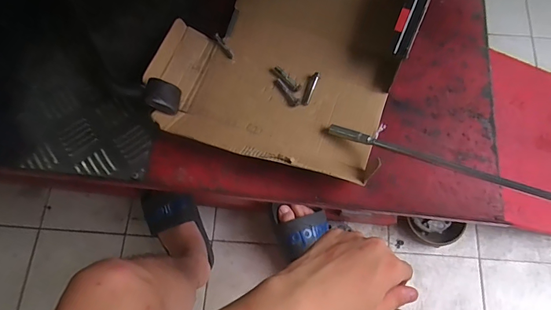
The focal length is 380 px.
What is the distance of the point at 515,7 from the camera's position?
3.318ft

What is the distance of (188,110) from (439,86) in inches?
11.56

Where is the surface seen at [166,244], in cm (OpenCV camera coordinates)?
(-21.7, 17.8, 76.1)

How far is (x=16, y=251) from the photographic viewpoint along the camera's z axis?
83.2 cm

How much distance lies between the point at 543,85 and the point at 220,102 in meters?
0.841

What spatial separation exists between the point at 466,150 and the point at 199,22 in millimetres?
346

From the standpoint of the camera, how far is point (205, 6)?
1.528 feet

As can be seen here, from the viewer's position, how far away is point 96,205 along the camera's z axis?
2.868 feet

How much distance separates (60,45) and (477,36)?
507 mm

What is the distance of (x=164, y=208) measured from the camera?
763 mm

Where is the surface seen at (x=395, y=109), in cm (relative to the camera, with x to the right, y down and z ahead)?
(13.8, -5.2, 44.0)

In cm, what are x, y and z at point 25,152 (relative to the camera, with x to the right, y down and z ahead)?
(-27.7, -0.2, 42.3)

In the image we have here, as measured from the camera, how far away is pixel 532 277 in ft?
2.652

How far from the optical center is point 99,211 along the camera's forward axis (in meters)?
0.869

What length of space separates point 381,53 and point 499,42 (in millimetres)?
770

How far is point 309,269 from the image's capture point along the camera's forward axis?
1.044ft

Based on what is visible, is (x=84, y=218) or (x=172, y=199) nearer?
(x=172, y=199)

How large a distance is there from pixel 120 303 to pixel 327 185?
0.745 feet

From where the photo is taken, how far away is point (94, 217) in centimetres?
86.5

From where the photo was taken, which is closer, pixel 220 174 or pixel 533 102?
pixel 220 174

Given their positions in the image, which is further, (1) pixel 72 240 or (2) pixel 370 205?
(1) pixel 72 240

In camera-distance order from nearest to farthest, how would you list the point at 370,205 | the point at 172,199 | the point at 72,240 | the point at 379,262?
the point at 379,262 → the point at 370,205 → the point at 172,199 → the point at 72,240

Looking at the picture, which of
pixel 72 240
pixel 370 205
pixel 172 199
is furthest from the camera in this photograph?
pixel 72 240
